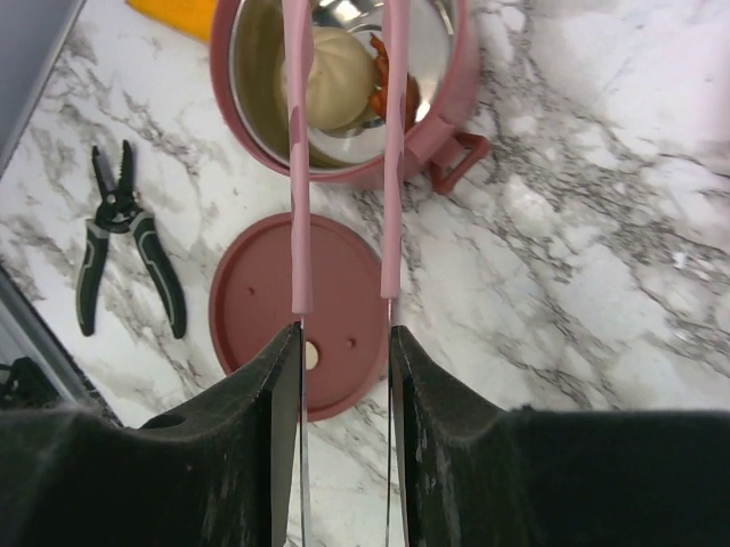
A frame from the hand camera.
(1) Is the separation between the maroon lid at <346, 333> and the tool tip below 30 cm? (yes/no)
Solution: yes
